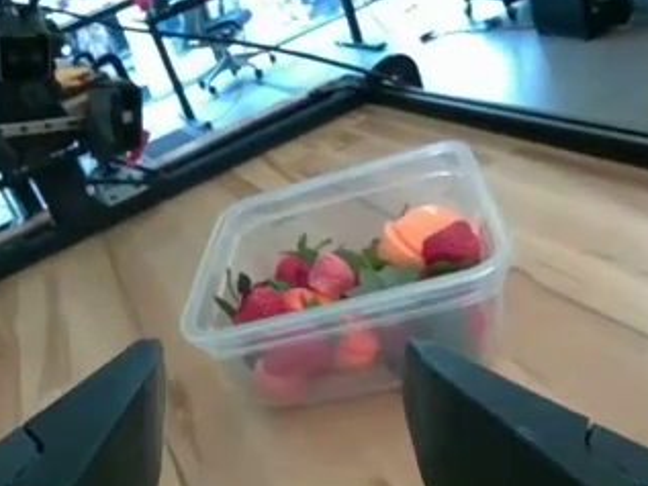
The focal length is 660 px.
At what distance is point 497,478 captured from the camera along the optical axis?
0.264 ft

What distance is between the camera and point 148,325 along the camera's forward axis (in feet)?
1.629

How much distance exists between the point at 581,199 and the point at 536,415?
16.49 inches

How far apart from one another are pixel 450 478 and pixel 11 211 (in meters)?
0.747

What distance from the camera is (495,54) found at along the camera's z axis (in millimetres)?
3793

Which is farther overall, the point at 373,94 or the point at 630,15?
the point at 630,15

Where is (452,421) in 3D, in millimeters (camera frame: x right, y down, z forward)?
(17, 24, 91)

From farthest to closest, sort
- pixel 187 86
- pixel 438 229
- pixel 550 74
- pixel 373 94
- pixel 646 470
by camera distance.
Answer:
pixel 187 86 > pixel 550 74 > pixel 373 94 > pixel 438 229 > pixel 646 470

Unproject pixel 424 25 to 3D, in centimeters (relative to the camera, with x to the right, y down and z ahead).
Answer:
(60.1, -134.3, 424.6)

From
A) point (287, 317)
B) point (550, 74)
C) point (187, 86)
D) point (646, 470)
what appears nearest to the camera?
point (646, 470)

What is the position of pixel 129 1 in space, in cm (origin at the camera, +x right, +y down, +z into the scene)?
(-116.0, -144.4, 387.6)

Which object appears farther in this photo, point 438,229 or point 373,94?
point 373,94

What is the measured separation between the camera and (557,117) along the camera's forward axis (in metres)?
0.567

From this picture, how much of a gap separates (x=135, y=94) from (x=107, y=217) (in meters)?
0.198

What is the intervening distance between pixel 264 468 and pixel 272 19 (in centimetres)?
404.0

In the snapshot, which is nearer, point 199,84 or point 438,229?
point 438,229

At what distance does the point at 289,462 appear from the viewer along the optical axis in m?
0.329

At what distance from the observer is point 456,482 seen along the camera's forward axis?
90 millimetres

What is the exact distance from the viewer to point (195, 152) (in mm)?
793

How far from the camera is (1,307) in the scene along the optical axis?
61.7cm

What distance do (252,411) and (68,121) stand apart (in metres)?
0.314

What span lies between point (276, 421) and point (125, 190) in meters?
0.454

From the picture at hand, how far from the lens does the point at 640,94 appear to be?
2746mm
